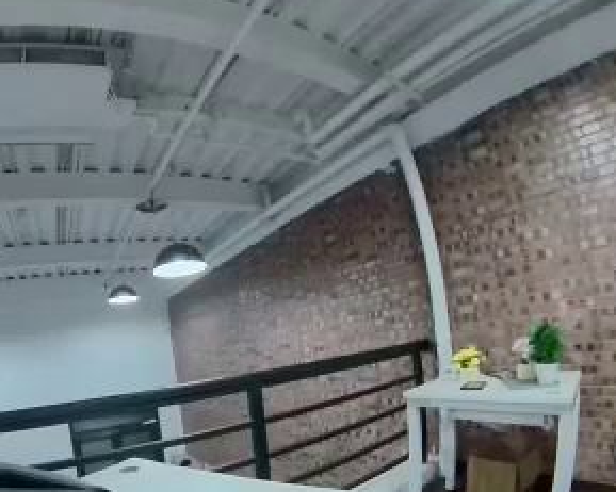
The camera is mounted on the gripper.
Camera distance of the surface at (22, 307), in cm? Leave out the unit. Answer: 379.2
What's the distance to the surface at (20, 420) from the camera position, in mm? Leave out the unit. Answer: 686
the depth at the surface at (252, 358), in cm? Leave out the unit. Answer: 421.9
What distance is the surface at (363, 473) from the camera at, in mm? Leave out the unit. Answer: 2729
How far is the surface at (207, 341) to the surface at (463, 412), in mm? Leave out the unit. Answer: 4493
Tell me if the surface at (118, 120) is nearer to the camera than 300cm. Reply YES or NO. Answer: YES
